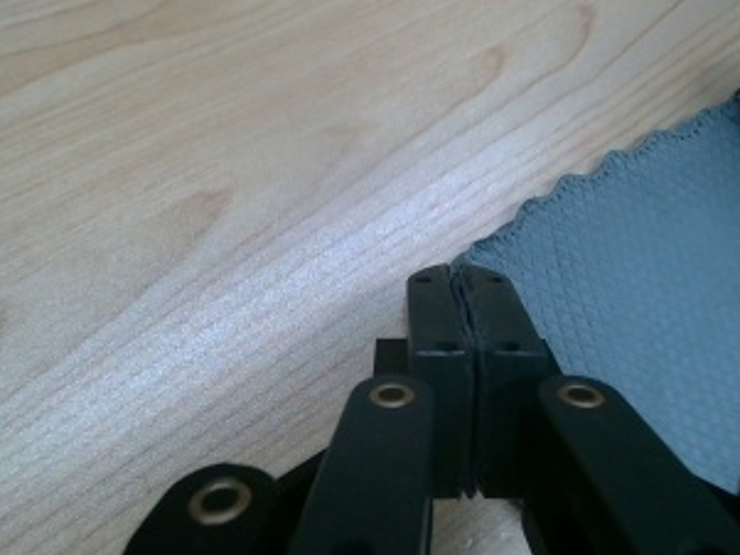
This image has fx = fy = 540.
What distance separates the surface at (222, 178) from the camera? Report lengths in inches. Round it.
5 in
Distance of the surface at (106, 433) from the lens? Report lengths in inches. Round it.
4 in
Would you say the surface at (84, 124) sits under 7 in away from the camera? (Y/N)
Y
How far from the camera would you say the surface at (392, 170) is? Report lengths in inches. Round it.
5 in
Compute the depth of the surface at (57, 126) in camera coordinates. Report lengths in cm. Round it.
13 cm
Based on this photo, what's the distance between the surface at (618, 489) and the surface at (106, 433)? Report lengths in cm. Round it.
9 cm
